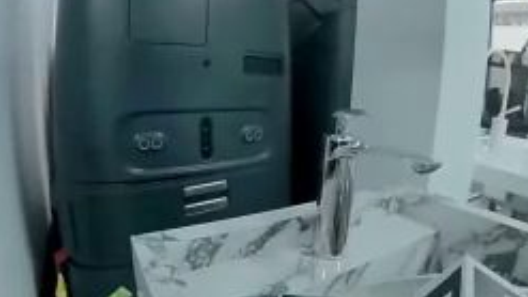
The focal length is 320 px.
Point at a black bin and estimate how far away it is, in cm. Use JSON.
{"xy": [176, 92], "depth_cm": 62.6}
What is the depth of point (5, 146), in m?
0.595
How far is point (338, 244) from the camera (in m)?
0.383
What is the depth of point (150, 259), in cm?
28.2
